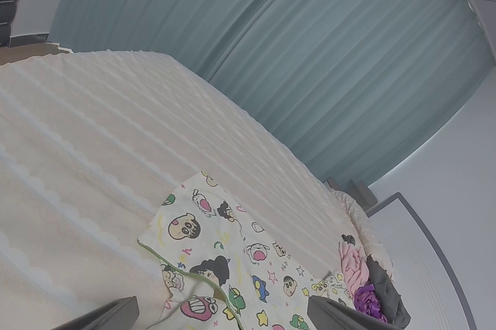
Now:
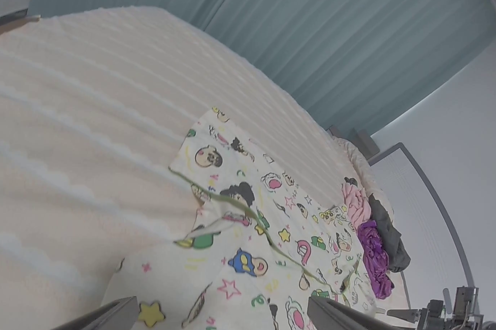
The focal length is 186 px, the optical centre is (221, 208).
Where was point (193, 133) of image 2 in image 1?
[171, 200]
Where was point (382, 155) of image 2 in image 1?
[380, 206]
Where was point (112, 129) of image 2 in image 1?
[83, 199]
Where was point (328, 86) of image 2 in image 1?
[327, 139]
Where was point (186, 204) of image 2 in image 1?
[153, 295]
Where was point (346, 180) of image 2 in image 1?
[343, 237]
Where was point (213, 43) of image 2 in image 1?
[216, 95]
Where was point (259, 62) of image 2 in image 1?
[260, 115]
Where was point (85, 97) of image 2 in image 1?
[63, 157]
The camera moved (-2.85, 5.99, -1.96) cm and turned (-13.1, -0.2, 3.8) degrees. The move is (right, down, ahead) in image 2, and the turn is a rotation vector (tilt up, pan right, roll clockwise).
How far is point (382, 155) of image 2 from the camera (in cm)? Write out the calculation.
In image 1: (380, 206)
Lens distortion: too large to triangulate
Depth ≈ 127.4 cm
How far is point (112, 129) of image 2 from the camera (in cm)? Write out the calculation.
In image 1: (83, 199)
Lens distortion: too large to triangulate
Depth ≈ 21.2 cm
